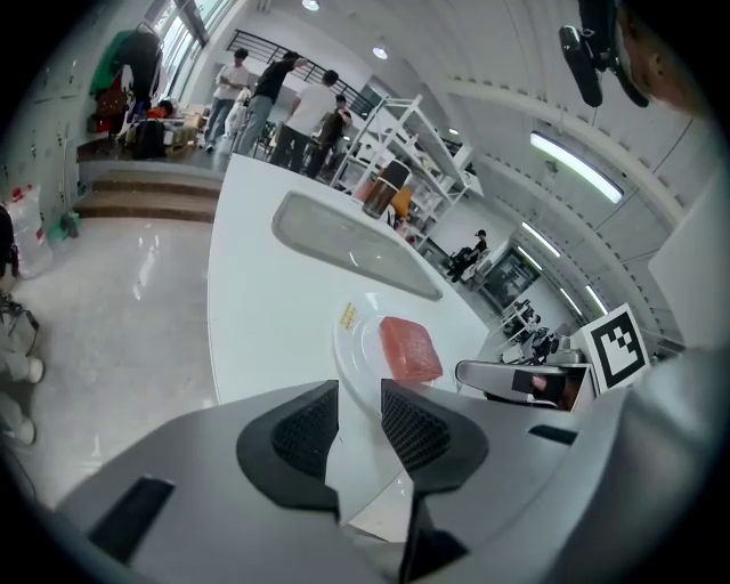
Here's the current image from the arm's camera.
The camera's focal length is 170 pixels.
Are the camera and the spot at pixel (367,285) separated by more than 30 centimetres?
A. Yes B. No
B.
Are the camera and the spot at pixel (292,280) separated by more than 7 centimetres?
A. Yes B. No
A.
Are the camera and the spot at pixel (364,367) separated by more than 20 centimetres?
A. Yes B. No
B.
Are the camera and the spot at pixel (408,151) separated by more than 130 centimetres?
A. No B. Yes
B.
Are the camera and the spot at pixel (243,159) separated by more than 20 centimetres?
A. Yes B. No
A.
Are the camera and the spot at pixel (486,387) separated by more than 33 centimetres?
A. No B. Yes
A.
